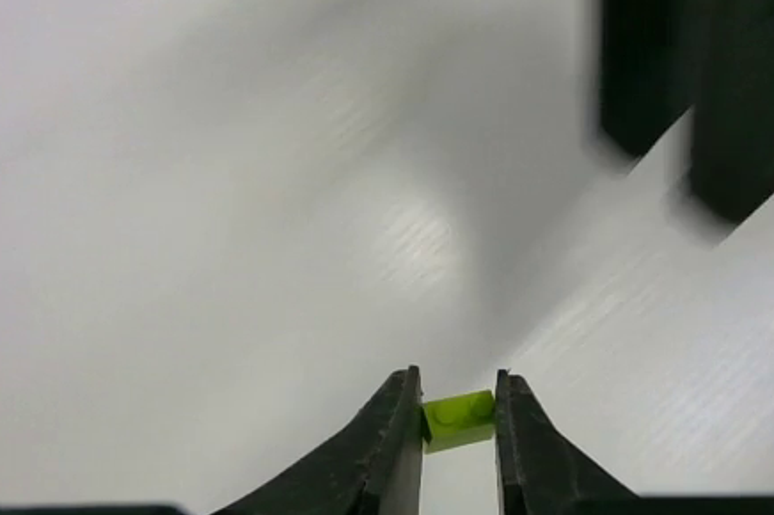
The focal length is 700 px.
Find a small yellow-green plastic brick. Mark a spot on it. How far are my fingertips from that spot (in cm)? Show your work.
Where the fingertips would meet: at (459, 389), depth ≈ 14.9 cm
Small yellow-green plastic brick: at (458, 421), depth ≈ 14.6 cm
Forward = object depth - fingertip depth = 14.6 - 14.9 = -0.3 cm
Right of the fingertips ≈ 0.0 cm
Down from the fingertips ≈ 0.6 cm
Straight-line distance = √(forward² + right² + down²) = √((-0.3)² + 0.0² + 0.6²) = 0.7 cm
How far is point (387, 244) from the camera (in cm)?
29.2
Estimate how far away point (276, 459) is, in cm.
28.2
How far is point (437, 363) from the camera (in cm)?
29.3
